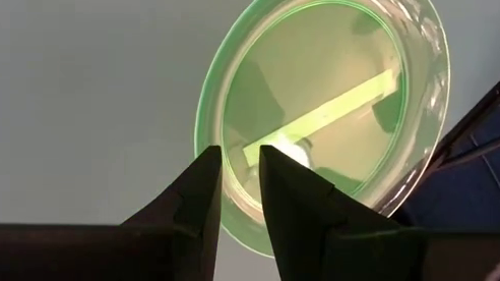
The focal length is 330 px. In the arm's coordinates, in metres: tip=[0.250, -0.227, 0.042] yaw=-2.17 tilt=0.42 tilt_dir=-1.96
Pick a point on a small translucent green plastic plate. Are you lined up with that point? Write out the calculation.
Small translucent green plastic plate: pixel (325, 88)
Spot straight below the gripper: (190, 119)
Offset right in the picture: about 0.074 m
Offset up in the picture: about 0.008 m
Picture right, in the arm's axes = (cos(yaw), sin(yaw)) = (cos(-2.17), sin(-2.17)) = (-0.564, -0.826)
Picture up, in the arm's axes = (-sin(yaw), cos(yaw)) = (0.826, -0.564)
Move = offset right * picture right + offset up * picture up = 0.074 * (-0.564, -0.826) + 0.008 * (0.826, -0.564) = (-0.035, -0.066) m
Goal = tip + move = (0.250, -0.227) + (-0.035, -0.066) = (0.215, -0.293) m
Distance to move = sqrt((-0.035)^2 + (-0.066)^2) = 0.075 m
Lined up (within 0.02 m)? 0.075 >= 0.02, so no
